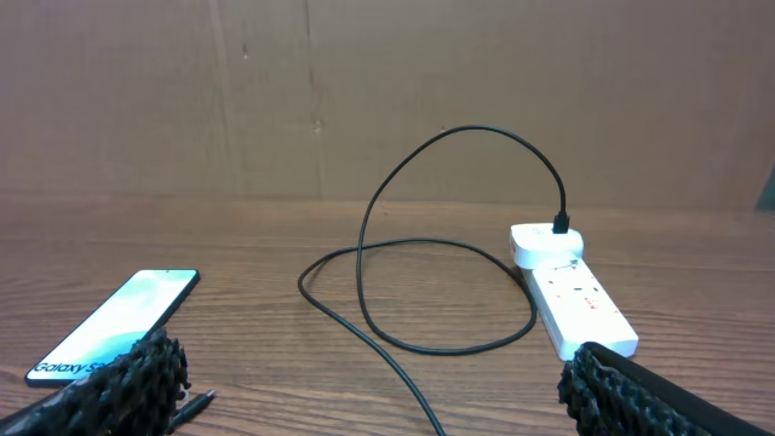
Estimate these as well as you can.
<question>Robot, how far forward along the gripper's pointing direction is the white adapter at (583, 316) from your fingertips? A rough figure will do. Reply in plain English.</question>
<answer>The axial distance from the jaws to the white adapter at (583, 316) is 20 centimetres.</answer>
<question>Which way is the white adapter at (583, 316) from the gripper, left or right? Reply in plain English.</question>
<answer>Measured against the claw, the white adapter at (583, 316) lies right.</answer>
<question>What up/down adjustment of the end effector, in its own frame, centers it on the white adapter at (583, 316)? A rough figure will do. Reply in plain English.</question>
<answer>The TCP, moving up or down in the tool frame to center on the white adapter at (583, 316), needs to go 15 centimetres down.</answer>
